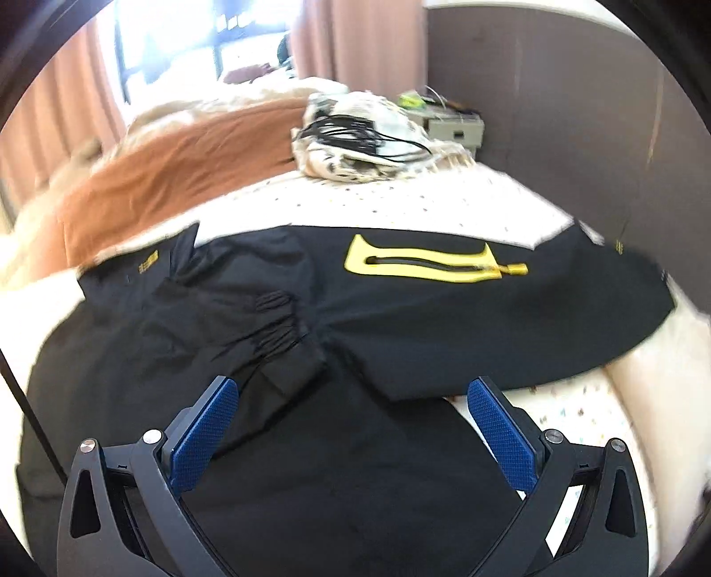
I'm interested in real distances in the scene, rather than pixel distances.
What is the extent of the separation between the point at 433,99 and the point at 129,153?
138.5 cm

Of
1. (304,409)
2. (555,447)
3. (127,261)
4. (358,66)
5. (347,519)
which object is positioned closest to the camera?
(555,447)

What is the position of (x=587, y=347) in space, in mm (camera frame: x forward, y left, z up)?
(178, -206, -40)

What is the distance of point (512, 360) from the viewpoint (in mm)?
188

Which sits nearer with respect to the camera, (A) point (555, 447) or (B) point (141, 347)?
(A) point (555, 447)

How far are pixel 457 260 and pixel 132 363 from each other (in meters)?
0.35

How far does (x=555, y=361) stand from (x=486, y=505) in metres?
0.13

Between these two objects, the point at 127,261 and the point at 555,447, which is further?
the point at 127,261

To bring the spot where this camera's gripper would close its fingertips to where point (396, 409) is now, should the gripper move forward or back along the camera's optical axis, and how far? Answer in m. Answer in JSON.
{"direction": "forward", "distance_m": 0.048}

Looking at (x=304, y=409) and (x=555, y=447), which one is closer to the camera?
(x=555, y=447)

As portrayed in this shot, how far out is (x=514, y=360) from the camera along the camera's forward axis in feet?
0.61

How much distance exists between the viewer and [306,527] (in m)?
0.12

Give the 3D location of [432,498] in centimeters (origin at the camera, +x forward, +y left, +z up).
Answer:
(12.8, -4.7, -11.3)

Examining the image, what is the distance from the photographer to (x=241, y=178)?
54.3cm

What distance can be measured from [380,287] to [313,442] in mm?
148

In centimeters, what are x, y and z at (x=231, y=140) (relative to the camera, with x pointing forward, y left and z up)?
(48.9, 25.2, 34.2)

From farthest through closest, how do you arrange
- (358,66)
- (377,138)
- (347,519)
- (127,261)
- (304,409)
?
1. (358,66)
2. (377,138)
3. (127,261)
4. (304,409)
5. (347,519)

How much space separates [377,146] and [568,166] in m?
1.11

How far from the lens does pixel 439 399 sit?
178mm

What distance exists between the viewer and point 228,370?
20.5 cm

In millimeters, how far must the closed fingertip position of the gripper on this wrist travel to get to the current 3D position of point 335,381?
71

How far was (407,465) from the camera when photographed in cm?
14.8

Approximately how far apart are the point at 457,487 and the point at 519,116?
1.57 m

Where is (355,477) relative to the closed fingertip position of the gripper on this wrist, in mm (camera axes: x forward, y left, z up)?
(16, -2, -68)

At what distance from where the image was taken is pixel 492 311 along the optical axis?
0.739ft

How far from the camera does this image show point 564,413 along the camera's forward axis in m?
0.15

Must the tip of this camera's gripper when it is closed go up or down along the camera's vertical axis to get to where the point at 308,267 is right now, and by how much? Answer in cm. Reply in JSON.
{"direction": "up", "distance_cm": 7.1}
